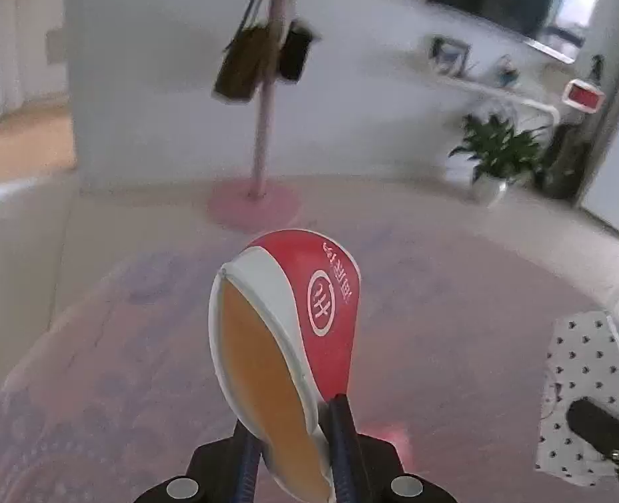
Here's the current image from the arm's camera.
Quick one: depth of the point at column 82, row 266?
124 cm.

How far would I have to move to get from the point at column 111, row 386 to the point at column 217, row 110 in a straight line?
148 cm.

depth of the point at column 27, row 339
98 cm.

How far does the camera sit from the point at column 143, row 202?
154 cm.

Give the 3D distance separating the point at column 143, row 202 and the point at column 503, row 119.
181 cm.

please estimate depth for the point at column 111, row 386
20 cm.

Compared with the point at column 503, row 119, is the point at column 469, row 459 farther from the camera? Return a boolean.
False

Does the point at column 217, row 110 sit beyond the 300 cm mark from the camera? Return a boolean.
False

